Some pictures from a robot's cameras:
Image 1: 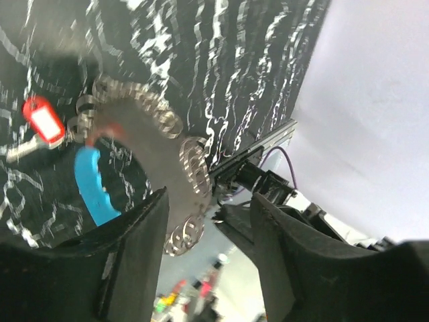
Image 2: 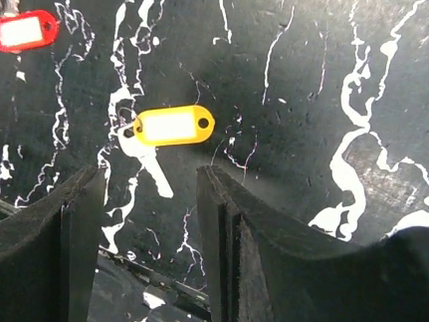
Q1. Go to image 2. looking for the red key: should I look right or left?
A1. left

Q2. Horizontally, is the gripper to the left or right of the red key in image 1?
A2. right

